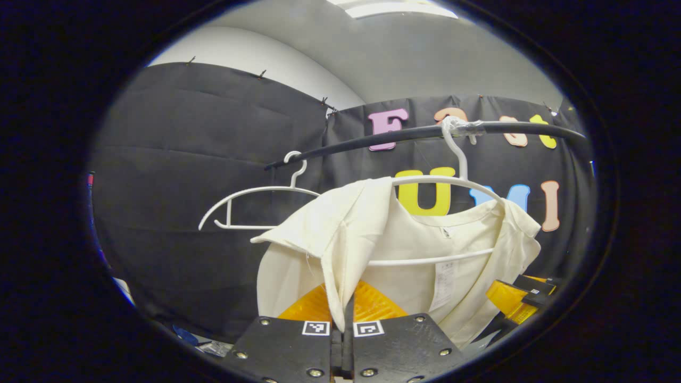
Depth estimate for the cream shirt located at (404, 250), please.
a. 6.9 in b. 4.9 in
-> a
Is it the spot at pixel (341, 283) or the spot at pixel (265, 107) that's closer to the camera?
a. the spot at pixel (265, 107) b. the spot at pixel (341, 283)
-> b
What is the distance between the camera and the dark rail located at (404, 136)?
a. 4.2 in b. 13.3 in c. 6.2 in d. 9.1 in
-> d
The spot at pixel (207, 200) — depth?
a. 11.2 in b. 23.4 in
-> b
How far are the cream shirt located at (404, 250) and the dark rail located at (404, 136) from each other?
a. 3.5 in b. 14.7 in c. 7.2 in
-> c
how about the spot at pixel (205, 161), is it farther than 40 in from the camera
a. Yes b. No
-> b
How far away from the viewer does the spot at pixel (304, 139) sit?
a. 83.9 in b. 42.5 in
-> b
